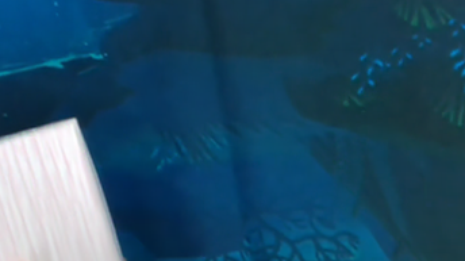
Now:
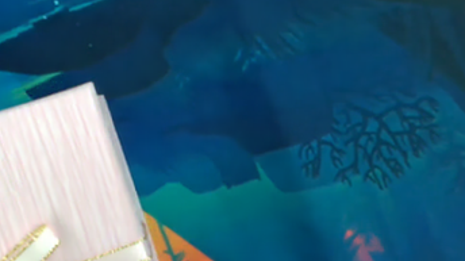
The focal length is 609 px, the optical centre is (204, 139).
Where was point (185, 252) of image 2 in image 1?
out of view
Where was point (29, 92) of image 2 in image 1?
out of view
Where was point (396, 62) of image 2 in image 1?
[322, 190]
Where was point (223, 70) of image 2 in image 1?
[138, 166]
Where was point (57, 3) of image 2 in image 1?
out of view
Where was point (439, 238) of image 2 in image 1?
out of view
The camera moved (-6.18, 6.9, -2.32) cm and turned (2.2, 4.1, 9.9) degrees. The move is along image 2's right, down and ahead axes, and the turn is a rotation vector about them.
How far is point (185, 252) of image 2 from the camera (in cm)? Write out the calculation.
In image 1: out of view, so can't triangulate
Depth ≈ 33.4 cm
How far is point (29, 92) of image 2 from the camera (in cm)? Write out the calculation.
In image 1: out of view, so can't triangulate
Depth ≈ 32.7 cm
